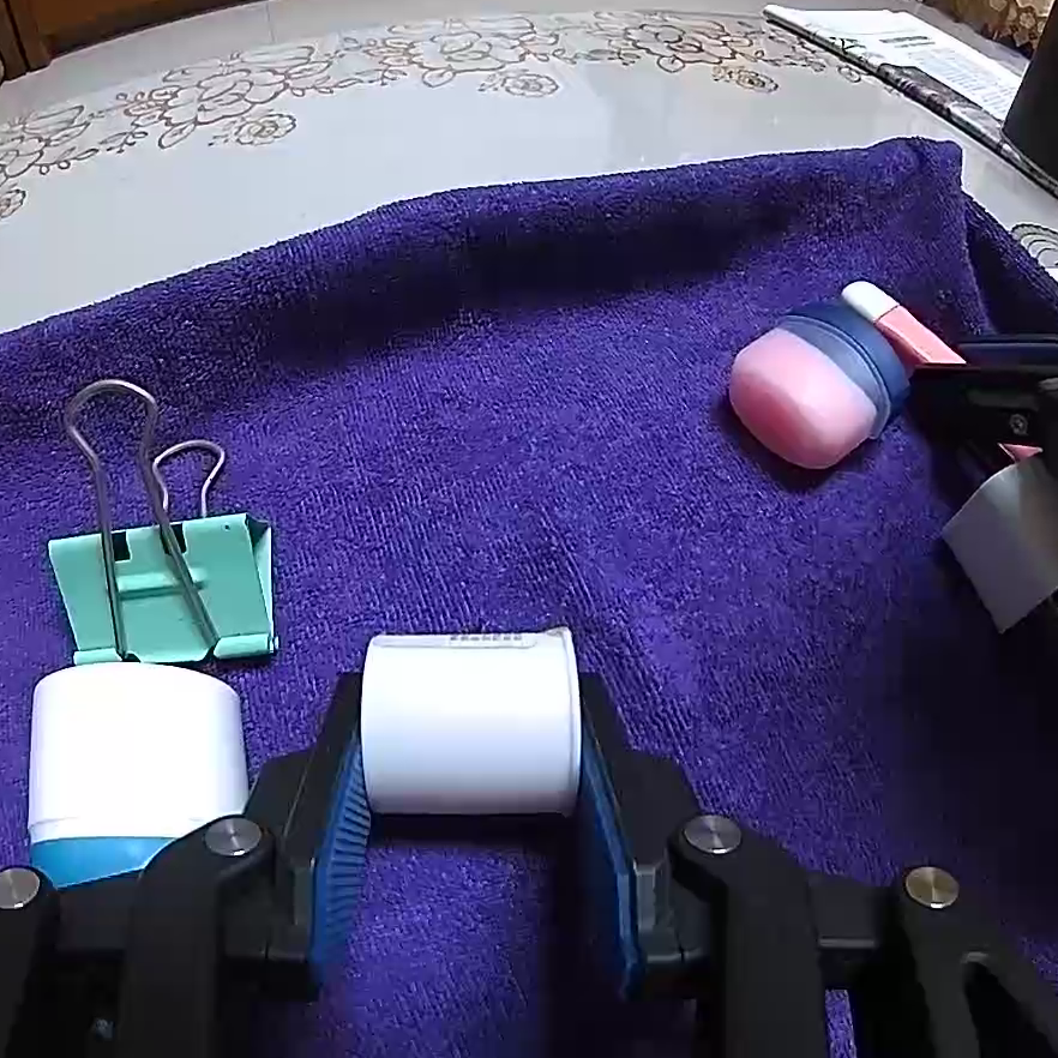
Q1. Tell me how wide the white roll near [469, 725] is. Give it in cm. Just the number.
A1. 3.0

